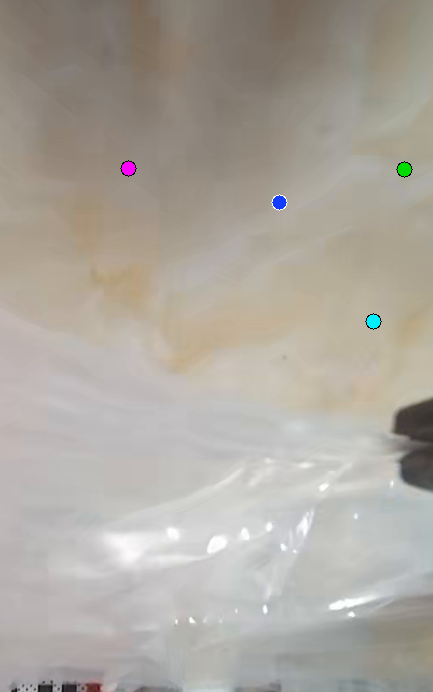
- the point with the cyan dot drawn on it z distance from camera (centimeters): 16.1
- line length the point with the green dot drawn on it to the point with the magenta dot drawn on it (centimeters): 4.9
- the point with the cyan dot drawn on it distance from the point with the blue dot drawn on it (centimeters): 4.7
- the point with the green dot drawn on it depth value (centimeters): 12.6
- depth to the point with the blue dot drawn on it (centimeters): 12.8
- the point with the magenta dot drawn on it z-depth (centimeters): 11.8
